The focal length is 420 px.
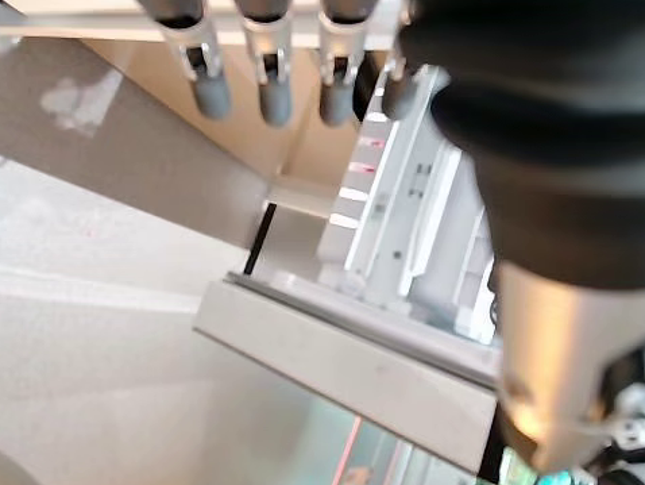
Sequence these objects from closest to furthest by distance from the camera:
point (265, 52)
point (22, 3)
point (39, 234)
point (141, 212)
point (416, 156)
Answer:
point (265, 52) → point (416, 156) → point (22, 3) → point (39, 234) → point (141, 212)

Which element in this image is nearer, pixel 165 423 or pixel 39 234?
pixel 39 234

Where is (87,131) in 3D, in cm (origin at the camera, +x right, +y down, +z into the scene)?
(-47.8, -22.4, 85.7)

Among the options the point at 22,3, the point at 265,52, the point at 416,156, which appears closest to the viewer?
the point at 265,52

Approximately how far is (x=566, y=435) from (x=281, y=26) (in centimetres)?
14.4

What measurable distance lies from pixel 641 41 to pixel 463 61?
2.0cm

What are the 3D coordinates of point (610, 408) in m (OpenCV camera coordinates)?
(0.068, 0.039, 0.102)

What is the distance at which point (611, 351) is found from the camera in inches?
3.32

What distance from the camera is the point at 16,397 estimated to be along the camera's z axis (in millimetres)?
850

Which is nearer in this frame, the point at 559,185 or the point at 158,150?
the point at 559,185

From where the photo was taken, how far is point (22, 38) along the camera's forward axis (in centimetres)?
73.1

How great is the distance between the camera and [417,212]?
0.324 metres

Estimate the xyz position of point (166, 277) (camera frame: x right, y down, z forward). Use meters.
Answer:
(-0.412, 0.093, 1.113)

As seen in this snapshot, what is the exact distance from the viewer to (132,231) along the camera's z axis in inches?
39.27

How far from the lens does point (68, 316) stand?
2.970 feet

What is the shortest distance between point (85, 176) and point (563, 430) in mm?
963

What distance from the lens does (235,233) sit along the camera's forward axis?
4.289ft

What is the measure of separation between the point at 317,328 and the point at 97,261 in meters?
0.843

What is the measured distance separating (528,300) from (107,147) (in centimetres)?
98.2

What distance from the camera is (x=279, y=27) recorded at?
0.447 feet

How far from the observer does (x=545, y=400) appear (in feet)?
0.335

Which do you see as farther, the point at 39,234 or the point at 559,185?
the point at 39,234

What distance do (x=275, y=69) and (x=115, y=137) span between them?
2.900ft
